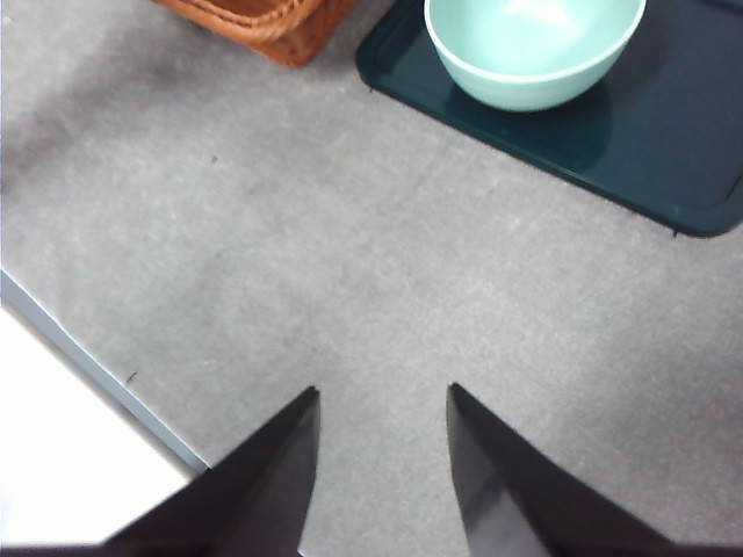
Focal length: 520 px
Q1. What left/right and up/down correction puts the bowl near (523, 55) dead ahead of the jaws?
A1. Translate 0.094m to the right and 0.083m up.

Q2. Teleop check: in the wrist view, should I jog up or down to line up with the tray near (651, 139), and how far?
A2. Offset is 0.036m up.

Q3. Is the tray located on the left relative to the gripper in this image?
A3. no

